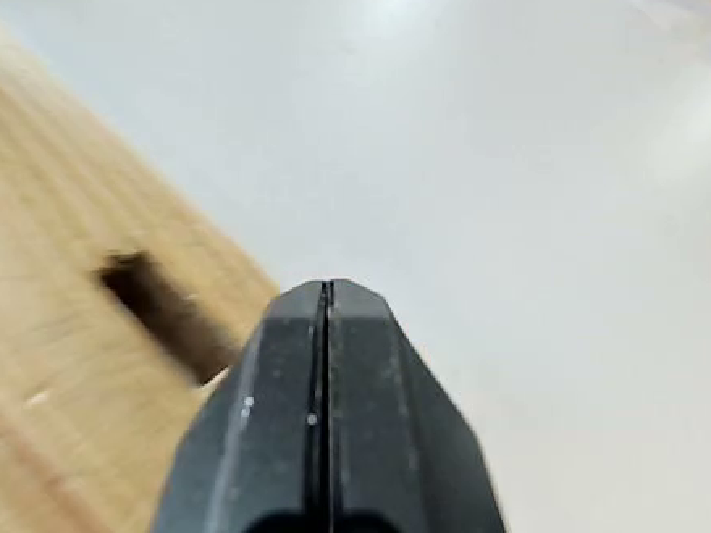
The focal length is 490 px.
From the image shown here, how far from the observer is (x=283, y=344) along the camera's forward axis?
0.078 m

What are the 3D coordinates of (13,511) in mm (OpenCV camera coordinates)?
(-52, 38, 74)

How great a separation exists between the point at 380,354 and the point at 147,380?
47 mm

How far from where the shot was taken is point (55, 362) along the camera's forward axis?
0.291 feet

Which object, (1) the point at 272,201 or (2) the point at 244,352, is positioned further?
(1) the point at 272,201

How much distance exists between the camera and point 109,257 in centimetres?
10.4

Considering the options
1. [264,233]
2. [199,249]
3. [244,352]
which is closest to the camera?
[244,352]

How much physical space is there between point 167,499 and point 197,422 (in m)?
0.011

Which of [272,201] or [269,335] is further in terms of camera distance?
[272,201]

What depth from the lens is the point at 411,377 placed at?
7.0 cm

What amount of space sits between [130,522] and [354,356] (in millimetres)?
46

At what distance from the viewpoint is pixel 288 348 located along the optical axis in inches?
3.04

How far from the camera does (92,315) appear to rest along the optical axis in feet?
0.313

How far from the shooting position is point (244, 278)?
0.110m

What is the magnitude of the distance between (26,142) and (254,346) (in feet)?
0.270

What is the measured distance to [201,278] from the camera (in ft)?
0.351

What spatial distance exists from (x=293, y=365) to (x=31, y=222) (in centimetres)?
7.1

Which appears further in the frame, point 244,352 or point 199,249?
point 199,249

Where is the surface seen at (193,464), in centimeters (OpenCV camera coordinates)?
(-2.1, 2.5, 6.2)

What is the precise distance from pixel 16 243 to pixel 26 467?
0.151ft

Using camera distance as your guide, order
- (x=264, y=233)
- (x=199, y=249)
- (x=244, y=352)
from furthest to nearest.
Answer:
(x=264, y=233) → (x=199, y=249) → (x=244, y=352)

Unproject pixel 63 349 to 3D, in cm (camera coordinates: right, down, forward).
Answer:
(-5.4, 1.5, 9.0)

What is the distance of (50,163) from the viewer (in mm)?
113
